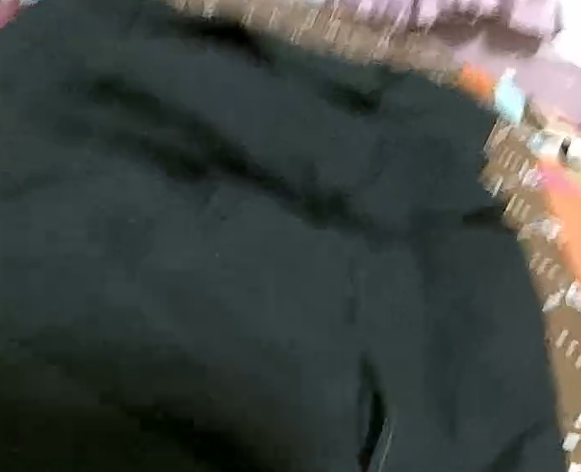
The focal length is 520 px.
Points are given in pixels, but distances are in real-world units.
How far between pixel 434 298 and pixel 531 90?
3.752ft

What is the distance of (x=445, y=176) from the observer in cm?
37.2

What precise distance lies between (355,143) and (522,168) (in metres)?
0.223

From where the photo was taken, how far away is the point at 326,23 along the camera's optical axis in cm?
99.8

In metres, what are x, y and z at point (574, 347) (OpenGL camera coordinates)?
(0.174, -0.056, -0.278)

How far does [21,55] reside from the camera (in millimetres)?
378

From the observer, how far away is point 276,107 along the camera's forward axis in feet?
1.181

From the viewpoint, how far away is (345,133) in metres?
0.392

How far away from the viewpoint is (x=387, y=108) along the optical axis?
0.462m

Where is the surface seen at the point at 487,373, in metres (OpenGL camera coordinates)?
(0.085, -0.055, -0.207)

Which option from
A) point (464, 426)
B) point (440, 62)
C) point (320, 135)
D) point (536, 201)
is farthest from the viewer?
point (440, 62)

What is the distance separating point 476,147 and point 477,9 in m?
0.771

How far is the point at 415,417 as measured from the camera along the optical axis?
182mm

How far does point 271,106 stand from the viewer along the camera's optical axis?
35.9 centimetres

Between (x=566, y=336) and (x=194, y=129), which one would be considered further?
(x=194, y=129)

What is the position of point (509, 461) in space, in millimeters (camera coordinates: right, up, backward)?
(88, -82, -175)

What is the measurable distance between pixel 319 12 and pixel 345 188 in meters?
0.851

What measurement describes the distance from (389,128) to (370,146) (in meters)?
0.048

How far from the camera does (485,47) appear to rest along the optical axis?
3.740 ft

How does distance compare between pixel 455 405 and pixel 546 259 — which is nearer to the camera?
pixel 455 405

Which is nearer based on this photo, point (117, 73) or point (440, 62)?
point (117, 73)

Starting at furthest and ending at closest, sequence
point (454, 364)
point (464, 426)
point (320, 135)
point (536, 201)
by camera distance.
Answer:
1. point (536, 201)
2. point (320, 135)
3. point (454, 364)
4. point (464, 426)

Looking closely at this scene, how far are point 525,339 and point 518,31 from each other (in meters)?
1.126
